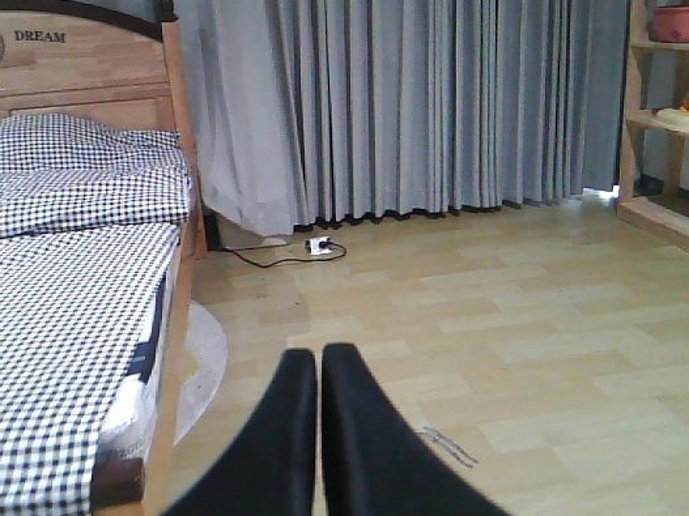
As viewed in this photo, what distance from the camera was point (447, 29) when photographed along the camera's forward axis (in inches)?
120.04

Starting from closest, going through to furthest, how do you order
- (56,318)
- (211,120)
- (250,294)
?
1. (56,318)
2. (250,294)
3. (211,120)

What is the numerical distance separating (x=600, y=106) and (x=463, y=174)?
0.773 m

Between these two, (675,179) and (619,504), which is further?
(675,179)

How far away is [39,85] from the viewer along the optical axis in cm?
257.3

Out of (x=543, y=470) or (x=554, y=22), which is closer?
(x=543, y=470)

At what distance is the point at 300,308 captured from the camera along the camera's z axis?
2.419m

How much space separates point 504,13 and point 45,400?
2.776 m

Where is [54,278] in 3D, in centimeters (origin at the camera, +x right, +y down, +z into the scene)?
(-67.7, 4.9, 149.5)

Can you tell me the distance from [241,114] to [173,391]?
5.668ft

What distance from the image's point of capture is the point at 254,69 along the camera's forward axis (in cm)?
282.1

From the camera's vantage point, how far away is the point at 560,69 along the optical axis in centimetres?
321.3

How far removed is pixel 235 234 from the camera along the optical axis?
3007 millimetres

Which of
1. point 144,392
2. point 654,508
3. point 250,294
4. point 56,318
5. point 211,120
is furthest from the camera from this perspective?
point 211,120

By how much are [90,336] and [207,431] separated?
61.6 centimetres

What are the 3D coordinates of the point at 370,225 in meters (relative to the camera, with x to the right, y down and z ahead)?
(0.133, -0.166, 3.278)

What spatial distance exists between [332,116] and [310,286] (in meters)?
0.918

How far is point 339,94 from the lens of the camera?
9.958 ft

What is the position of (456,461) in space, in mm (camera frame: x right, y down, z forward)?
(269, 490, 1604)

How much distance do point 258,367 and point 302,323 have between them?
0.314 m

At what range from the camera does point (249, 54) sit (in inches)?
110.28

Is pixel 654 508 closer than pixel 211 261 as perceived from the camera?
Yes

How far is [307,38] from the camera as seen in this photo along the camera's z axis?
2932 millimetres
